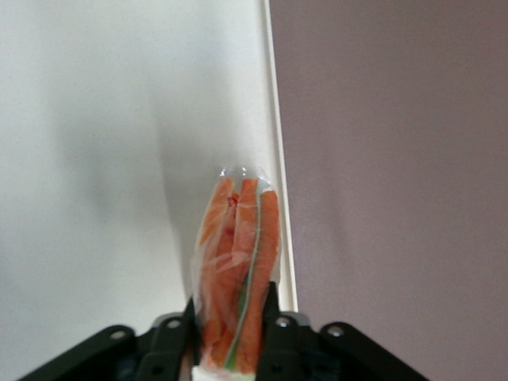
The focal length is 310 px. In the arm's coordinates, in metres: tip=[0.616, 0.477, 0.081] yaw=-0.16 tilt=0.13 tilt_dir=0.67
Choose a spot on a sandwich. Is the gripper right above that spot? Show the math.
Sandwich: at (236, 262)
Spot straight below the gripper: (238, 295)
Gap right in the image: about 0.000 m
Gap up in the image: about 0.020 m
Image right, in the arm's axes = (cos(yaw), sin(yaw)) = (cos(-0.16), sin(-0.16)) = (0.987, -0.159)
Image up, in the arm's axes = (-sin(yaw), cos(yaw)) = (0.159, 0.987)
Move = gap right * image right + gap up * image up = 0.000 * (0.987, -0.159) + 0.020 * (0.159, 0.987) = (0.003, 0.020) m
Target = tip + move = (0.616, 0.477) + (0.003, 0.020) = (0.619, 0.497) m
Length of the move = sqrt(0.003^2 + 0.020^2) = 0.02022 m
Lined up (within 0.02 m)? 0.02022 >= 0.02, so no
